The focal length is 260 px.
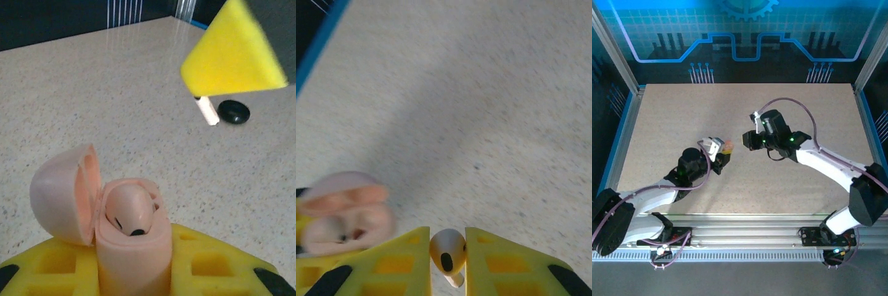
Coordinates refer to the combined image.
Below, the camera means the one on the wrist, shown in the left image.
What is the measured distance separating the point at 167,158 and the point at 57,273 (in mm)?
269

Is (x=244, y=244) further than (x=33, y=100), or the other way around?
(x=33, y=100)

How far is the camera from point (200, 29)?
2.366 ft

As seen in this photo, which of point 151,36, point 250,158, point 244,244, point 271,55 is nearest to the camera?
point 271,55

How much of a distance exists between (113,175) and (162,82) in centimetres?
23.9

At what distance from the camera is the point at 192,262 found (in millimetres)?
68

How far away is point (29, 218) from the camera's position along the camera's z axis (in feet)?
0.81

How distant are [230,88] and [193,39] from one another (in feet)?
2.01

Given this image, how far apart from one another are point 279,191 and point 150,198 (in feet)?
0.97

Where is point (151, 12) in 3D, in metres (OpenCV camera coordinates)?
(0.009, -0.378, 0.716)

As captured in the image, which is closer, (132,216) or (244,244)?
(132,216)

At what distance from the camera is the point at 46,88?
16.25 inches

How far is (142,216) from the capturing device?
0.06 m

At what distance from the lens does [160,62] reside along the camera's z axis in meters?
0.53

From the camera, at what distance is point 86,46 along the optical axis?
0.55 meters

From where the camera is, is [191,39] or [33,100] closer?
[33,100]

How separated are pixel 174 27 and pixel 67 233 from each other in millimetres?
740

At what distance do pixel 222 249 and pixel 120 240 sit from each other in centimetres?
2.8

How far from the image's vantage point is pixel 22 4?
470mm

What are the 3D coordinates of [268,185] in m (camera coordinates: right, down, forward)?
(0.146, 0.046, 0.324)

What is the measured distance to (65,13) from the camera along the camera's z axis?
1.776 feet

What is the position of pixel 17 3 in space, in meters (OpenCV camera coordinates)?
(-0.244, -0.270, 0.462)

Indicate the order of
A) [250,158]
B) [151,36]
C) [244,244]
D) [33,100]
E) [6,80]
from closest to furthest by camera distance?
[244,244], [250,158], [33,100], [6,80], [151,36]
